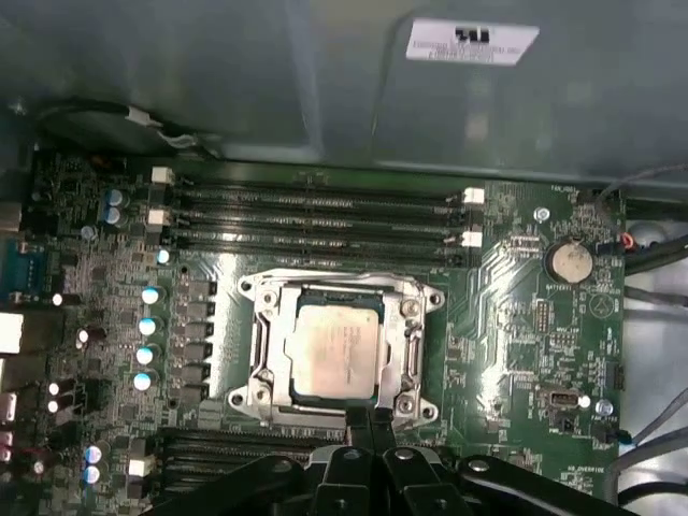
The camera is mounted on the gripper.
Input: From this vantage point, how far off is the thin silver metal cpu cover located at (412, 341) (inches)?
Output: It's 8.1 in away.
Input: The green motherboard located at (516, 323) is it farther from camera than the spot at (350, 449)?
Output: Yep.
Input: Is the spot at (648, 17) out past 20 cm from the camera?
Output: Nope.
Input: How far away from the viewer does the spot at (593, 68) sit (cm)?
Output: I'd say 11.4 cm.
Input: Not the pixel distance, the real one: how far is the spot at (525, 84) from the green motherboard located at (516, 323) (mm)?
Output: That's roughly 125 mm.
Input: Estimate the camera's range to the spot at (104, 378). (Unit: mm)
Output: Its depth is about 209 mm.
